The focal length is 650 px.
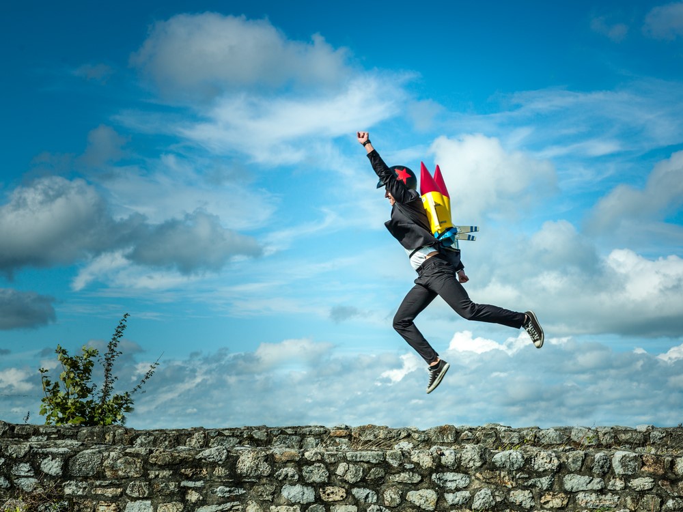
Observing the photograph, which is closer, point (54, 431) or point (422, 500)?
point (422, 500)

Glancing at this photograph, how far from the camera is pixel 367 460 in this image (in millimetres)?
6281

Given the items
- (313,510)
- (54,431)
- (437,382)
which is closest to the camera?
(313,510)

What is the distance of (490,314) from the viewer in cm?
711

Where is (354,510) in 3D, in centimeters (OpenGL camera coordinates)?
(13, -243, -618)

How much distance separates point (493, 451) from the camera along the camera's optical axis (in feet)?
21.2

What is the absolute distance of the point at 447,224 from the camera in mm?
7430

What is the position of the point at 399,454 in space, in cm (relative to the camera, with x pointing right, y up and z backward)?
(57, -195, -632)

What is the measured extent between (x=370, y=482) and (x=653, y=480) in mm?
2932

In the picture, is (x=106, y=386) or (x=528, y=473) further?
(x=106, y=386)

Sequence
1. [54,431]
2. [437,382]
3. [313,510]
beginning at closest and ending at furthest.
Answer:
[313,510] < [437,382] < [54,431]

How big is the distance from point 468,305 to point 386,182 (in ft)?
5.36

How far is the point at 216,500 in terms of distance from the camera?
6.09 metres

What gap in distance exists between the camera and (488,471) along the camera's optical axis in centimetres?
639

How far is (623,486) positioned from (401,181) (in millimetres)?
3944

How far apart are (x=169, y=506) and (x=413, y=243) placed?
371cm

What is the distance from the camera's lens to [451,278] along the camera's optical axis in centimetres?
718

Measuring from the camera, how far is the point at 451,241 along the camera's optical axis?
743 cm

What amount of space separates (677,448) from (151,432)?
7073mm

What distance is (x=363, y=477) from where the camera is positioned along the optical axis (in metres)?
6.24

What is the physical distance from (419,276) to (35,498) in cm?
450

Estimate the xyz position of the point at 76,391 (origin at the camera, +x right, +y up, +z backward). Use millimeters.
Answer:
(-4127, -2114, -10078)
